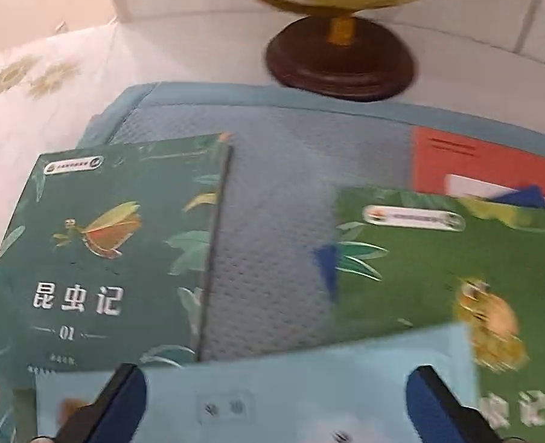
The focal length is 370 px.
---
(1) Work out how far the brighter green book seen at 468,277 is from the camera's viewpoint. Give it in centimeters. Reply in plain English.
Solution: 17.3 centimeters from the camera.
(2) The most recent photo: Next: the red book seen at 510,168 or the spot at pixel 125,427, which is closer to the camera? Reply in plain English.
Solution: Should be the spot at pixel 125,427.
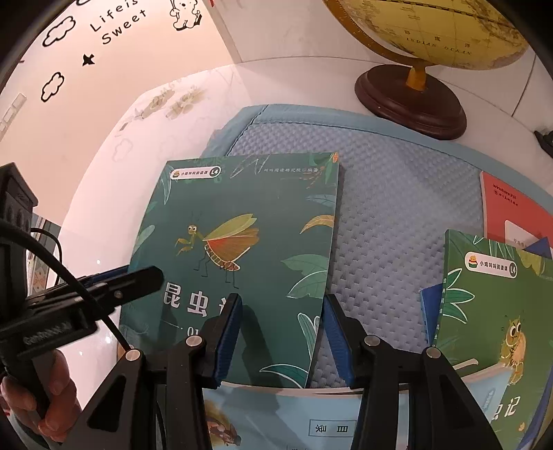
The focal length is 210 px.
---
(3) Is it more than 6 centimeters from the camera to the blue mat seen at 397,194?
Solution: yes
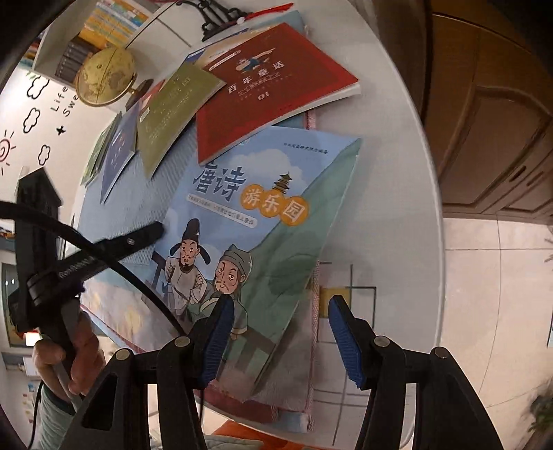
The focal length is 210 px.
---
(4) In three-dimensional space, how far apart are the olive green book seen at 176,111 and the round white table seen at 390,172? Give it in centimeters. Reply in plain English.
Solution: That's roughly 27.8 centimeters.
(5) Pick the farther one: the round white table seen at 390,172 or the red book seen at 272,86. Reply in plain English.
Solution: The more distant is the red book.
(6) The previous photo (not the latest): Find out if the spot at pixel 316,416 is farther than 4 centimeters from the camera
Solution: yes
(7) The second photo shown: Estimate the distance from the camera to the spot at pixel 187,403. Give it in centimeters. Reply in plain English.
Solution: Somewhere near 4.3 centimeters.
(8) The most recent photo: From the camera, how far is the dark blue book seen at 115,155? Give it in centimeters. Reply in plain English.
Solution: 35.7 centimeters from the camera.
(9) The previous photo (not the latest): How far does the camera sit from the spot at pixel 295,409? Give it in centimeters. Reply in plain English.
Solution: The camera is 9.0 centimeters from the spot at pixel 295,409.
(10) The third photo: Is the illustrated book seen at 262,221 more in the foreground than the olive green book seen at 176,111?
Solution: yes
